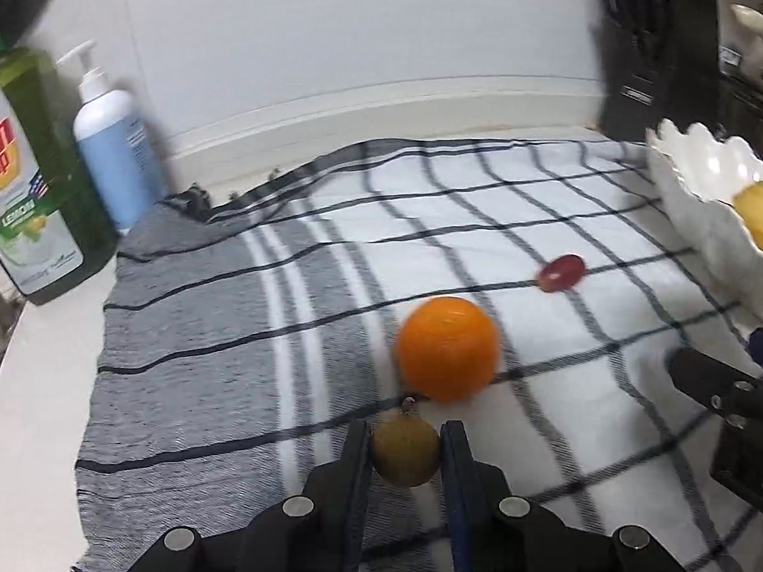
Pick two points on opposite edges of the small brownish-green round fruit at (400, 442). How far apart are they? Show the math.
Actual size ≈ 2.3 cm
Endpoints: (383, 419), (427, 480)
Apparent size = √((427 - 383)² + (480 - 419)²) = 75 px
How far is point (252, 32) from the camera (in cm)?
26.5
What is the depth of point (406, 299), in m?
0.224
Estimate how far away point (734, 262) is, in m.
0.179
